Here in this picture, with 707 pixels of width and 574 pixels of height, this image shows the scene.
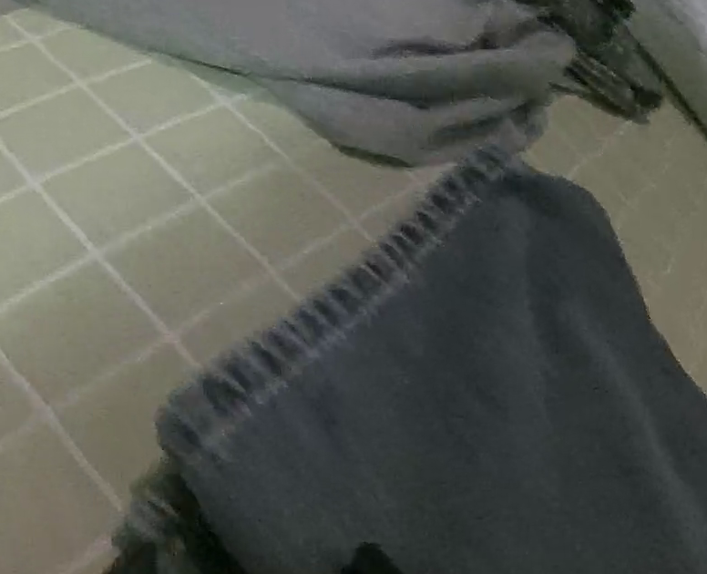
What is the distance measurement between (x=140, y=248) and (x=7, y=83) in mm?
98

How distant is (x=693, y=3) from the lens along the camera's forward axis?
47.2 cm

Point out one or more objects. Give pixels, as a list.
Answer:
- jeans (481, 393)

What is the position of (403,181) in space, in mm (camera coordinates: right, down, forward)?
(22, -46, 292)

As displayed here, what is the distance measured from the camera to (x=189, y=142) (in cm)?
25.5

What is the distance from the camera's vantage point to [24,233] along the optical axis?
7.98 inches

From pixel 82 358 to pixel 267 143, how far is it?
12.5 cm

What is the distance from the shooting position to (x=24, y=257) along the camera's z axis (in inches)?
7.79

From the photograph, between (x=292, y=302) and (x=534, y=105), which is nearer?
(x=292, y=302)

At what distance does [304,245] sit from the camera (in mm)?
247

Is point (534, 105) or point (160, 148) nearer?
point (160, 148)

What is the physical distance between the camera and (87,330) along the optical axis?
0.633 feet

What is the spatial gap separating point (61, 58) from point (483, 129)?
20.1 centimetres

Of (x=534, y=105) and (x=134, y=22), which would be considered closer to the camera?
(x=134, y=22)

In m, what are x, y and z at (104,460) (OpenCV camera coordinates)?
(-0.068, 0.047, 0.173)

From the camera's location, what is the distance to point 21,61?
246 millimetres

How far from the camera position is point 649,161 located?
42.9 centimetres

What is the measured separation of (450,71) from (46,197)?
0.196 metres
